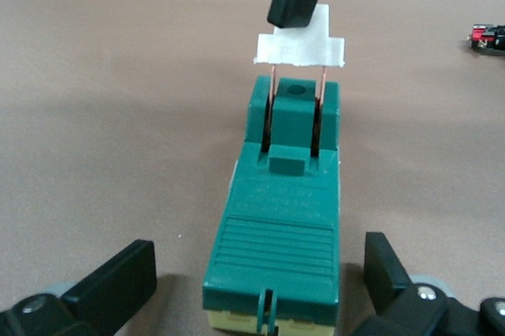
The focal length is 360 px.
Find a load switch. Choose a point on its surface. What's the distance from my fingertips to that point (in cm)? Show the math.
Where the fingertips would meet: pixel (259, 253), depth ≈ 16.4 cm
Load switch: pixel (279, 208), depth ≈ 13.4 cm
Forward = object depth - fingertip depth = 13.4 - 16.4 = -3.0 cm
Right of the fingertips ≈ 0.9 cm
Down from the fingertips ≈ -2.9 cm
Straight-line distance = √(forward² + right² + down²) = √((-3.0)² + 0.9² + (-2.9)²) = 4.3 cm
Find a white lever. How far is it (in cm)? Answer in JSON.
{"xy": [300, 46], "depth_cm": 16.4}
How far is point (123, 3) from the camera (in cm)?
38.8
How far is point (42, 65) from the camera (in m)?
0.276
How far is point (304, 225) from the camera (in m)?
0.128
